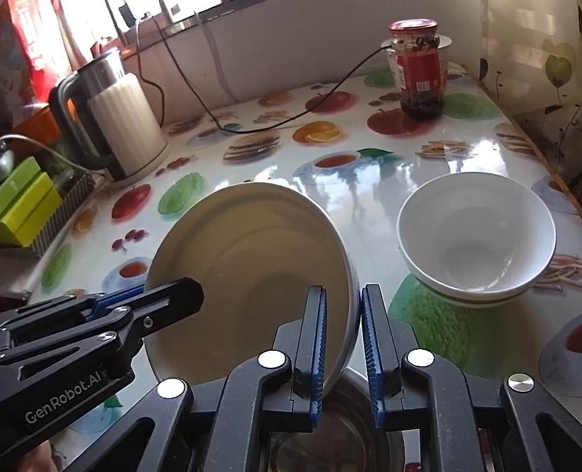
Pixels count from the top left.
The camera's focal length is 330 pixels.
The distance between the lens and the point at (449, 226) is 22.6 cm.
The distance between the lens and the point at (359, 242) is 29.4 cm.
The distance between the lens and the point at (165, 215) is 43.5 cm.
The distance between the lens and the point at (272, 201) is 15.7 cm.
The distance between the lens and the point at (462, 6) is 44.1 cm.
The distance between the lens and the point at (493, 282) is 21.2 cm.
